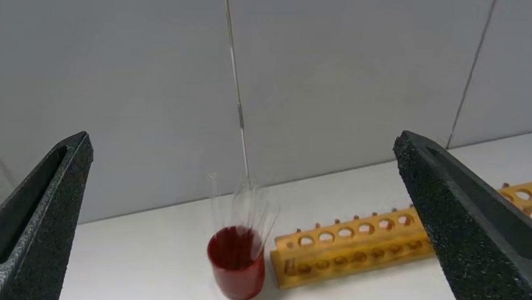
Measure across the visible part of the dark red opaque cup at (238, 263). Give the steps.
Actual size ≈ 10.7 cm
Endpoints: (227, 227), (250, 298)
Size in pixels = √((250 - 227)² + (298 - 227)²) = 75 px
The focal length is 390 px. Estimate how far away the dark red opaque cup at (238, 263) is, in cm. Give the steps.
Distance from the camera = focal length · actual size / size in pixels = 390 · 10.7 / 75 = 55.6 cm
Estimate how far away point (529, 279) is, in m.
0.070
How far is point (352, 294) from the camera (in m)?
0.574
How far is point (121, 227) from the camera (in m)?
0.744
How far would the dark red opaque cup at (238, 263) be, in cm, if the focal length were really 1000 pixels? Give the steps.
Distance from the camera = focal length · actual size / size in pixels = 1000 · 10.7 / 75 = 142.7 cm
